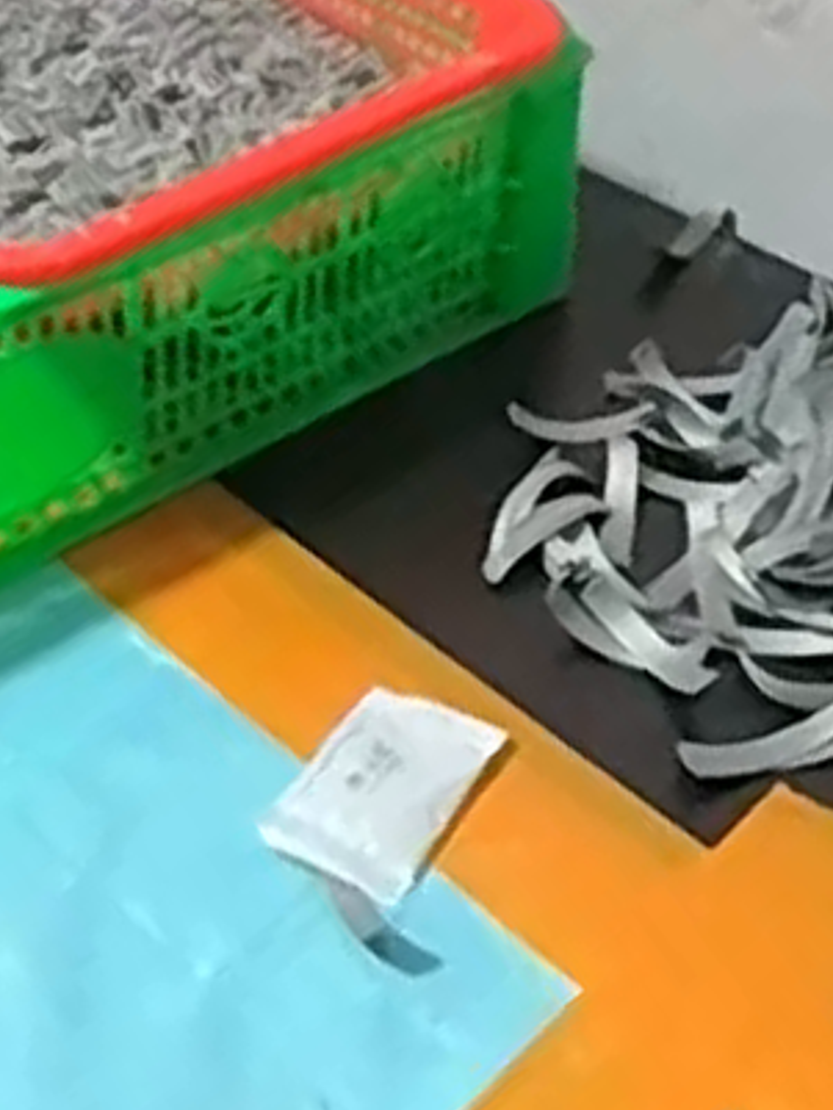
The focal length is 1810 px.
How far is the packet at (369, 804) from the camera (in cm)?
46.4
